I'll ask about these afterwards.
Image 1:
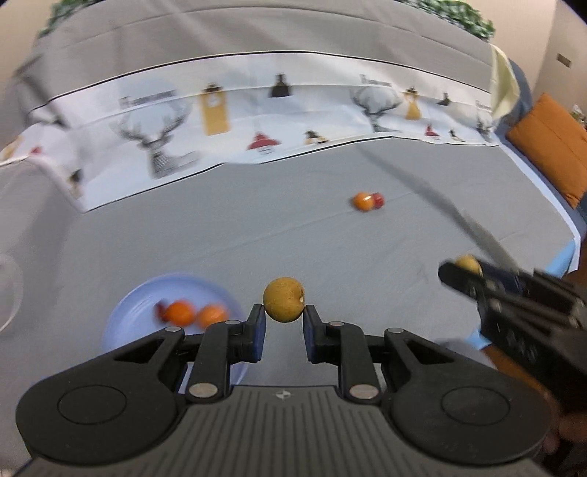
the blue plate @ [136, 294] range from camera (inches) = 13.1
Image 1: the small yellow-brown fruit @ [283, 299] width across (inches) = 0.9
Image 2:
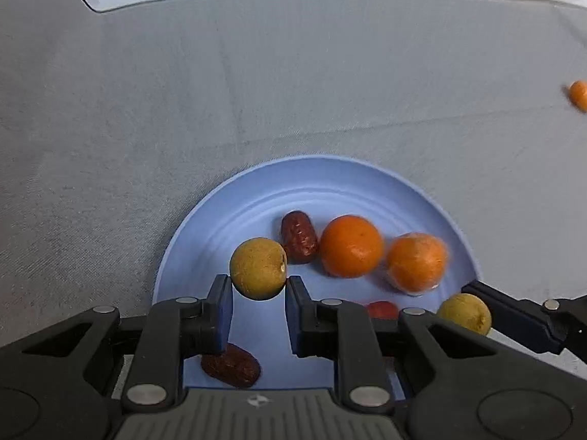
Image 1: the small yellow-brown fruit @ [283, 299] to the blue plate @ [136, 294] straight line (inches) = 11.1
